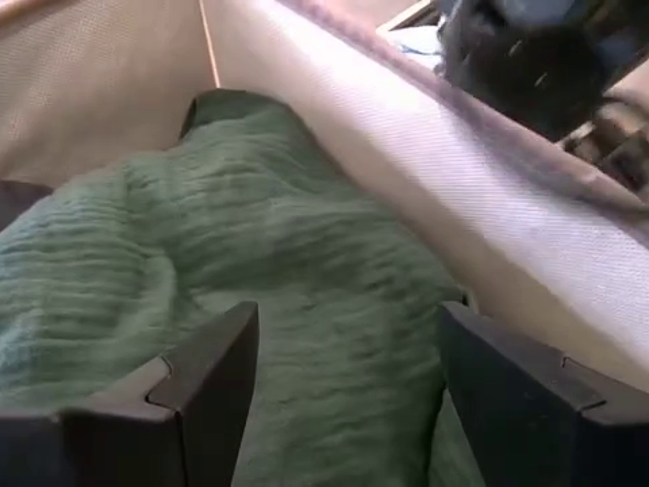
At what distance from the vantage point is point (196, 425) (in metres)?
0.062

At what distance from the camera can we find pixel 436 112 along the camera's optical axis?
0.550 ft

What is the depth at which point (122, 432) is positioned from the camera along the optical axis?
0.042 metres

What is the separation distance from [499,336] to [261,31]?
0.618ft

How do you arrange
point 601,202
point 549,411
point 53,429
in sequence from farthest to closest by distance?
point 601,202
point 549,411
point 53,429

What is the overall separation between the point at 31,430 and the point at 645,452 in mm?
62

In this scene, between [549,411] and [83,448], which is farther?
[549,411]

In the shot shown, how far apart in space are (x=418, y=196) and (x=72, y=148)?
0.588 ft

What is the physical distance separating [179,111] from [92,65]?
5.8 cm

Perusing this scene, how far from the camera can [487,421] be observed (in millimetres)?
82

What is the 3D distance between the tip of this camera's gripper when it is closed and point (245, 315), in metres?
0.030

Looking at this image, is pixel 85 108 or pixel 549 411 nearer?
pixel 549 411

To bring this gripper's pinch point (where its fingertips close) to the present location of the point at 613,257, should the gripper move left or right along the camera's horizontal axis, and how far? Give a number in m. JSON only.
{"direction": "right", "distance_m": 0.087}

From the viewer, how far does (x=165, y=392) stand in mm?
60

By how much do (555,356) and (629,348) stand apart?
0.107m

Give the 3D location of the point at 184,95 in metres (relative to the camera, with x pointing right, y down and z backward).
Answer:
(-0.082, -0.087, -0.255)

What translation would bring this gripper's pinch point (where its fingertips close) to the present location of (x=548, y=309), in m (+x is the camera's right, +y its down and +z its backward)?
(0.082, 0.006, -0.067)

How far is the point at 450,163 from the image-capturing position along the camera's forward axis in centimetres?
17.6

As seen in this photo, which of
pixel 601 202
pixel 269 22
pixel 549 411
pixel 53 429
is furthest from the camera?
pixel 269 22

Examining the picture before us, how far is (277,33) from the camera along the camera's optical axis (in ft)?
0.678

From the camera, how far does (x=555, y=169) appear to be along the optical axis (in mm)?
144

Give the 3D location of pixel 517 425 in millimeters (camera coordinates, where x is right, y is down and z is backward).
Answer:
(32, 30, -73)

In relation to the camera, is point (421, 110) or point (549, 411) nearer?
point (549, 411)

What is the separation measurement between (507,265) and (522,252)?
0.036ft

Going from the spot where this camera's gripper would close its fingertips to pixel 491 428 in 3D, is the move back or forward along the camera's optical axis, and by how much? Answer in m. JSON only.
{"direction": "back", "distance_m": 0.029}

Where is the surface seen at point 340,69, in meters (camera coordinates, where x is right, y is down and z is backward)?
(0.007, -0.076, -0.192)

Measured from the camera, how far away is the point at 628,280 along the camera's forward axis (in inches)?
5.69
